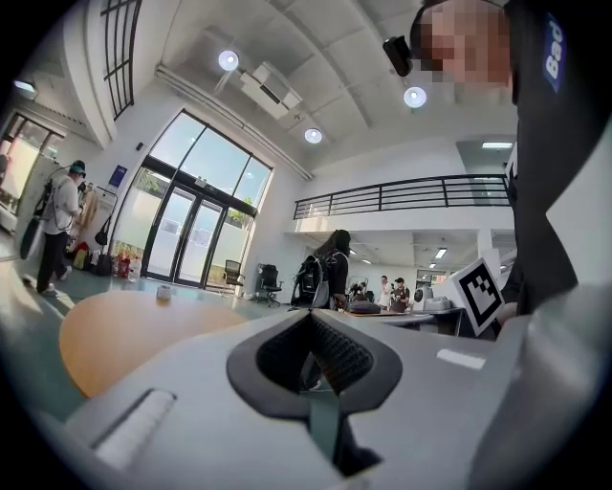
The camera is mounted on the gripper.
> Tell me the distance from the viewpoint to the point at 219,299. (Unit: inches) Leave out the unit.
114.5
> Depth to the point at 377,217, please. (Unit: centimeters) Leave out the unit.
314.2
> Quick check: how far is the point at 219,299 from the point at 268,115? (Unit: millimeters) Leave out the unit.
5657
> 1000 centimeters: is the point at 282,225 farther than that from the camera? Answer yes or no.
No
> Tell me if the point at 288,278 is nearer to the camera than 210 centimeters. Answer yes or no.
No
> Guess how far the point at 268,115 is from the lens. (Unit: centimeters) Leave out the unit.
380.3
